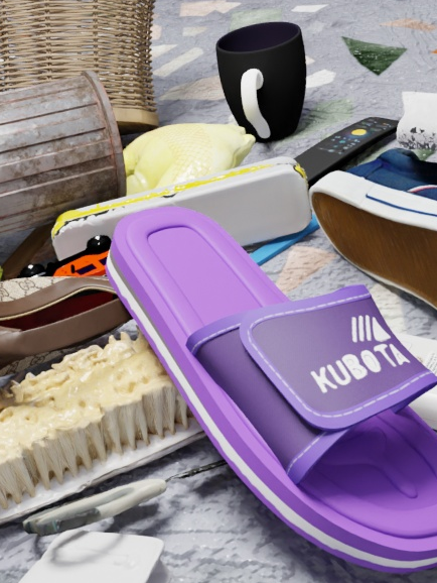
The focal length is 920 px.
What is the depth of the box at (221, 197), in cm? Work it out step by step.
Opposite edges: (54, 251), (308, 189)
Physical span parallel to the image plane ≈ 21.3 cm
Span in the image = √((308 - 54)² + (251 - 189)²) = 261 px
Distance = focal length × physical span / span in the image = 920 × 21.3 / 261 = 75.1 cm
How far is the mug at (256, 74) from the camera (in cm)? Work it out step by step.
Opposite edges: (262, 22), (262, 141)
Physical span parallel to the image plane ≈ 11.7 cm
Span in the image = 141 - 22 = 119 px
Distance = focal length × physical span / span in the image = 920 × 11.7 / 119 = 90.5 cm
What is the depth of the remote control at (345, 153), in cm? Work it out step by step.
Opposite edges: (304, 172), (396, 120)
Physical span parallel to the image plane ≈ 9.7 cm
Span in the image = √((396 - 304)² + (172 - 120)²) = 106 px
Distance = focal length × physical span / span in the image = 920 × 9.7 / 106 = 84.2 cm
